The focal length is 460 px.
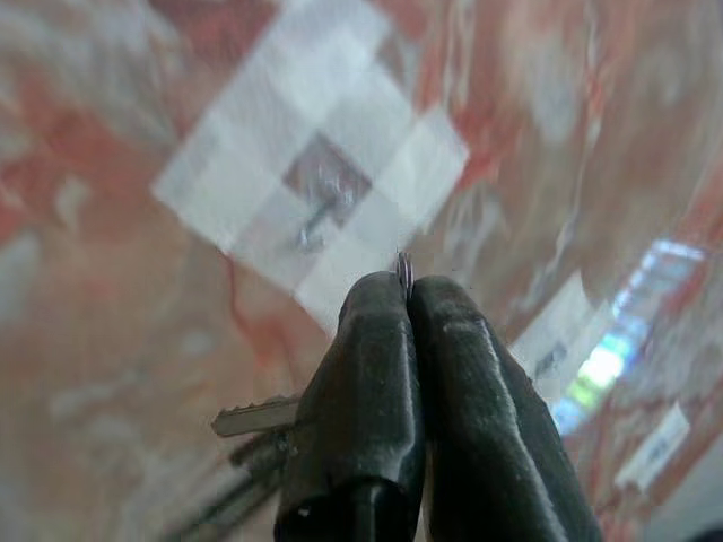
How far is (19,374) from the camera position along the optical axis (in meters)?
0.16

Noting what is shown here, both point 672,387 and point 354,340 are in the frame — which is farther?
point 672,387

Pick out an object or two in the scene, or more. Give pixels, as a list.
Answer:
- key ring [401, 265]

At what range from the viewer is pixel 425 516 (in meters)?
0.06

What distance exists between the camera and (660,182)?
30.8cm

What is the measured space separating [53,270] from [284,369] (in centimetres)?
10.2

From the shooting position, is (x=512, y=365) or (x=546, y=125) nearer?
(x=512, y=365)

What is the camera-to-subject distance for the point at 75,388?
168 mm

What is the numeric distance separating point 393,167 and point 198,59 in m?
0.09

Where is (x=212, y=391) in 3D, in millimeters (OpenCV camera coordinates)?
(-64, 54, 198)

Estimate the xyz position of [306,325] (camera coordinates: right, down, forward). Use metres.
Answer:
(-0.024, 0.027, 0.209)

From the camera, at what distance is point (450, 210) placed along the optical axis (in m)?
0.23

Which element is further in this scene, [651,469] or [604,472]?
[651,469]

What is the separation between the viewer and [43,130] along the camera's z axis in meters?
0.14

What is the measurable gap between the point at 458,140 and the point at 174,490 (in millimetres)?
208

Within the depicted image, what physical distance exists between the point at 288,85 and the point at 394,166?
0.06 m

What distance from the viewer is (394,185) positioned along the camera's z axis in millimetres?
205

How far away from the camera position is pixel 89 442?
0.588 feet
